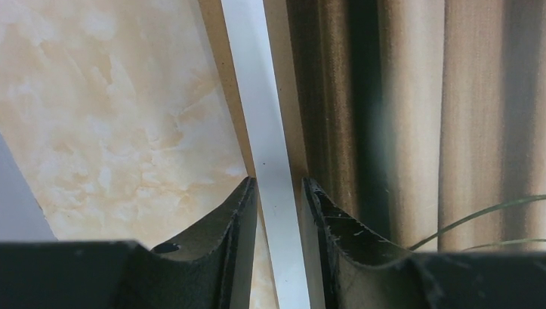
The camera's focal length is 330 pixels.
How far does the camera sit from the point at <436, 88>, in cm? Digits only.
12.6
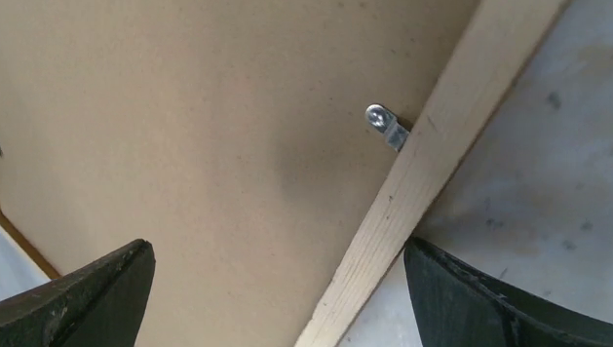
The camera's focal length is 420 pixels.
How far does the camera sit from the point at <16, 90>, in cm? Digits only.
28.4
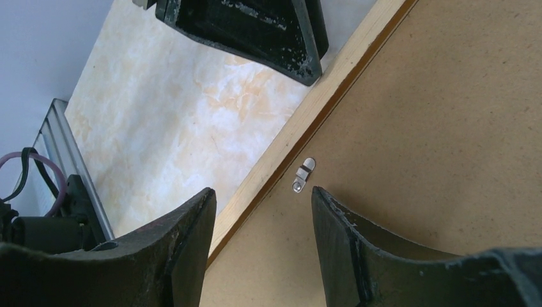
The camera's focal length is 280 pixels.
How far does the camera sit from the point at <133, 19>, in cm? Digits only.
36.9
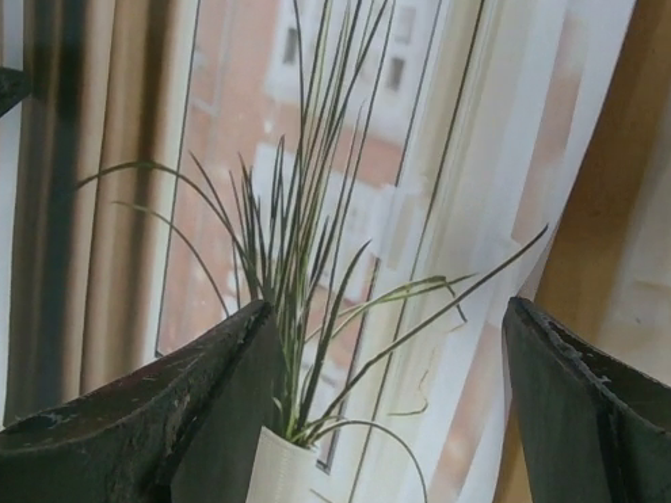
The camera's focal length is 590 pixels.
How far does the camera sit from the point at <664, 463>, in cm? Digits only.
5.9
